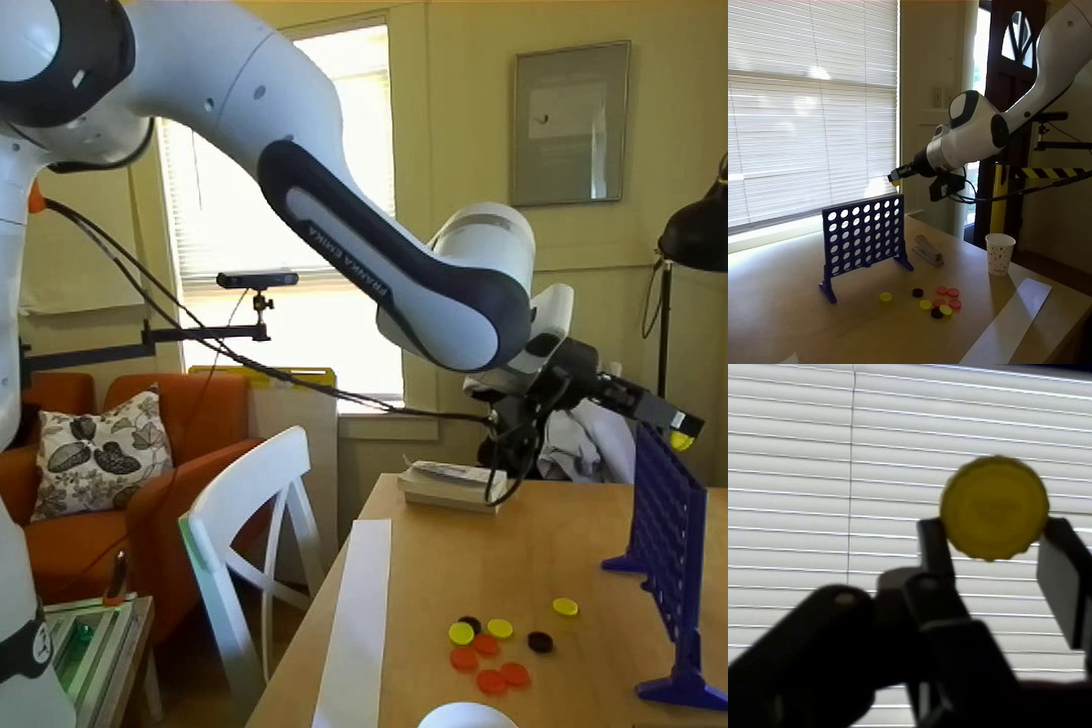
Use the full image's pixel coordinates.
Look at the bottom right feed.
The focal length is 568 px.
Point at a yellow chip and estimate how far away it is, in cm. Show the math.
Pixel: (994, 508)
Opposite edges: (945, 527), (1045, 488)
Apparent span = sqrt((1045 - 945)^2 + (527 - 488)^2) = 107 px
Actual span: about 3.0 cm
Distance = focal length * actual span / apparent span = 568 * 3.0 / 107 = 15.9 cm
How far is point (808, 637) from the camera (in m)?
0.10
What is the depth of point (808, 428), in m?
0.64
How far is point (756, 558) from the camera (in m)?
0.62
